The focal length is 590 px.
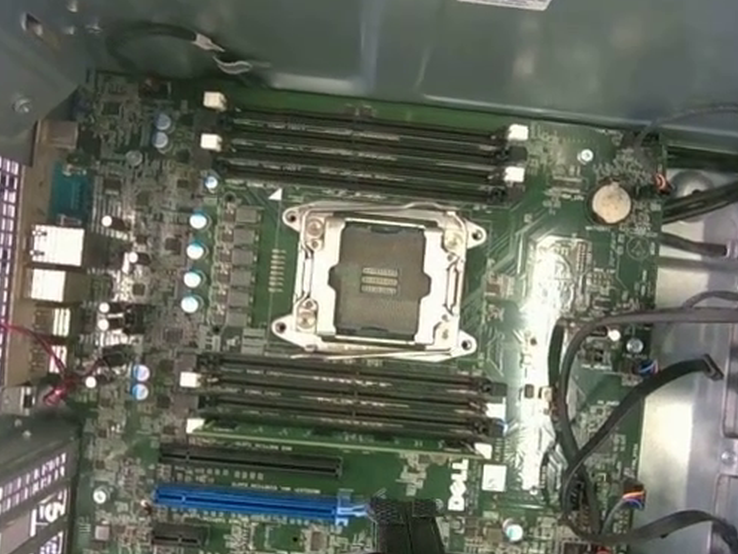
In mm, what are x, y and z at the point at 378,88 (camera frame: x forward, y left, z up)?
(291, -5, 92)

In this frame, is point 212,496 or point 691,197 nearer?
point 212,496

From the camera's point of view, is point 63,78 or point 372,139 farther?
point 372,139

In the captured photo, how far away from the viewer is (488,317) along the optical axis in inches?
11.73

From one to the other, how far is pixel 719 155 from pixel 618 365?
0.13 metres

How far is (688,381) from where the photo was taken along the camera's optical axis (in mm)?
314

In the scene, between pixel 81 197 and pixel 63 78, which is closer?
pixel 63 78

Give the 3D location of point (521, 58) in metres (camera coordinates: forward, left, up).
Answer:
(0.241, -0.062, 0.089)

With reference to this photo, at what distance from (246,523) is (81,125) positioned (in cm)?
20.8

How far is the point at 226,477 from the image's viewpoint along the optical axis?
292mm

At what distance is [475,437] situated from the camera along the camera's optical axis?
28.9 cm

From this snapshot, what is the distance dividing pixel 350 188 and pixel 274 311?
73 millimetres

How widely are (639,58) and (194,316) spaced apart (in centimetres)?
22.8

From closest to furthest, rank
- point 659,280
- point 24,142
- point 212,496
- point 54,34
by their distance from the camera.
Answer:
point 54,34 → point 24,142 → point 212,496 → point 659,280

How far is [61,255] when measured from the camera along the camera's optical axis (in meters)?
0.27

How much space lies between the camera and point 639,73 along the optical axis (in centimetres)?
23.6

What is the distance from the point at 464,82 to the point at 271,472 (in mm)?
211

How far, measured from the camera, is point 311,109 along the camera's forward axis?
0.30 m

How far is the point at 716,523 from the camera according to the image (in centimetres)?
30.8

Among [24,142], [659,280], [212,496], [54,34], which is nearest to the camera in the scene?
[54,34]

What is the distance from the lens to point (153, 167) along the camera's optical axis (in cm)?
29.8

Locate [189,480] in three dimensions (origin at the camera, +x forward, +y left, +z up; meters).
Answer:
(0.293, 0.091, -0.103)

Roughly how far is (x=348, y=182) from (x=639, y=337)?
0.17 metres
